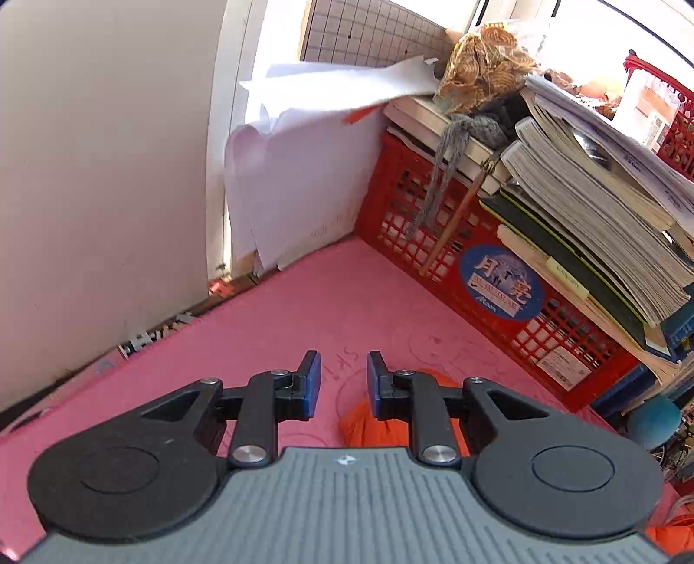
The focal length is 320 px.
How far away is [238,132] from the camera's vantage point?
0.19m

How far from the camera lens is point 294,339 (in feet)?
0.93

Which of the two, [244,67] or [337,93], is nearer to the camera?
[244,67]

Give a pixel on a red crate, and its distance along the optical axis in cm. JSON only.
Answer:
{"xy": [477, 269], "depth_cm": 33.5}

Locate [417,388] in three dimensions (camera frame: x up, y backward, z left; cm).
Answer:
(-3.4, -9.6, -2.2)

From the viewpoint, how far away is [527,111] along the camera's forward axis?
9.25 inches

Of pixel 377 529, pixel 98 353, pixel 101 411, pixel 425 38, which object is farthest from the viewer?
pixel 425 38

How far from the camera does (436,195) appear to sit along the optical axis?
0.981ft

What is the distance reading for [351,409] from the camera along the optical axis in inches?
9.80

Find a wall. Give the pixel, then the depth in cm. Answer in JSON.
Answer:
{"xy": [109, 174], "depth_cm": 13.9}

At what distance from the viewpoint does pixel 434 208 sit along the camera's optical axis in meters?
0.30

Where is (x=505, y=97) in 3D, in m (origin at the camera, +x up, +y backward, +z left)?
(0.170, -0.239, -0.147)

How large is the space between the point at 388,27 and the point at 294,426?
0.37 m

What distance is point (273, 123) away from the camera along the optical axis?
165 mm

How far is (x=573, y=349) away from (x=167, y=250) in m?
0.40

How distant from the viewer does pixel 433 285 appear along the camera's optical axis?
373 mm

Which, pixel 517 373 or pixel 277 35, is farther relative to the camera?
pixel 517 373

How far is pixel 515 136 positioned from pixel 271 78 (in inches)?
8.55

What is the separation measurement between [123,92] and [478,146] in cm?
27.6
